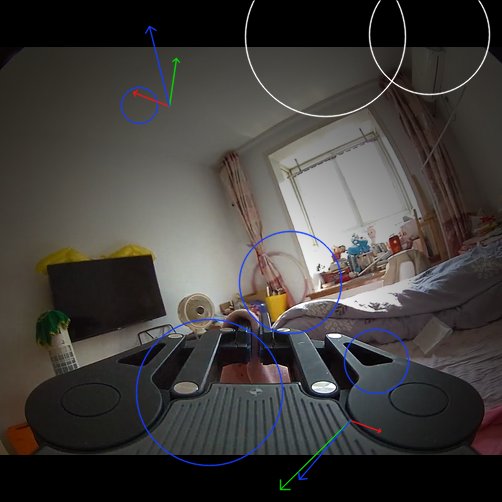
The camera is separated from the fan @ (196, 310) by 1.59 m.
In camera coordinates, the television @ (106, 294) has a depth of 1.37 m.
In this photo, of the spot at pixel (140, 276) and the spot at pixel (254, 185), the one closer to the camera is the spot at pixel (140, 276).
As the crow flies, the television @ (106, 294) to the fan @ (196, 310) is 0.66 m.
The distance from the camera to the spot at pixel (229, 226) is 2.88 m.
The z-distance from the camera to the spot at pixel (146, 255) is 1.72 m.
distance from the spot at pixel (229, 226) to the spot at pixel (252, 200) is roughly 0.43 m
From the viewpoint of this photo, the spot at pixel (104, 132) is 1.55 m away.
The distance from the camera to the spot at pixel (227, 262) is 2.67 m.
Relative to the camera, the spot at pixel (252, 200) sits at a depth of 2.75 m.
